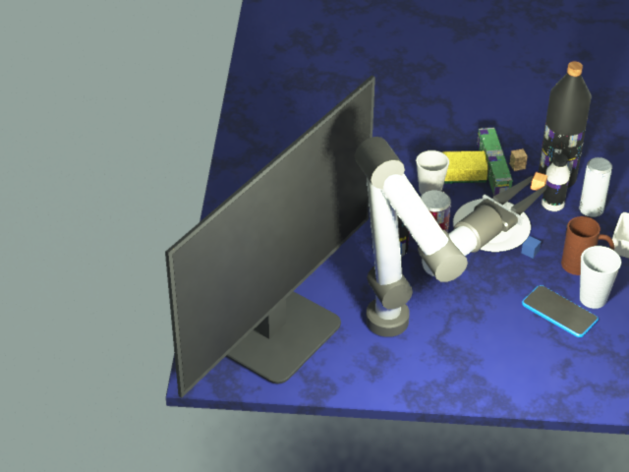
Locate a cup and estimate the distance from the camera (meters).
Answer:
(431, 170), 3.203 meters

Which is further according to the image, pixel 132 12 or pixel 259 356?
pixel 132 12

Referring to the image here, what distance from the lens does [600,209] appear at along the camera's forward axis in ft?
10.276

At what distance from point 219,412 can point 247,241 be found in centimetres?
144.6

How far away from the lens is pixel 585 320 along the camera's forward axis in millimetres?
2911

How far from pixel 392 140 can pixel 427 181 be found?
0.219 meters

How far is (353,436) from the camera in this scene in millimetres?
3891

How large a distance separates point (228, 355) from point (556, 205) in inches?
32.63

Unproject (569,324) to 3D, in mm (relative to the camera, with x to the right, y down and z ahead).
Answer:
(518, 181, 2901)

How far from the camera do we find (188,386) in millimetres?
2641

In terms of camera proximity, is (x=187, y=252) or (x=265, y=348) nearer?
(x=187, y=252)

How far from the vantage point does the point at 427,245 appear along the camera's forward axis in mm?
2620

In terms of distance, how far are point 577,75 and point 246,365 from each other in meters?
0.937

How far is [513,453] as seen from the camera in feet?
12.635

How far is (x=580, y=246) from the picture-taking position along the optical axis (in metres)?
2.958

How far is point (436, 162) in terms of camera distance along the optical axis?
318.7cm

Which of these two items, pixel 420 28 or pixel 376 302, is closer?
pixel 376 302

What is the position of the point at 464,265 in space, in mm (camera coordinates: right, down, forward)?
(277, 55, 2637)
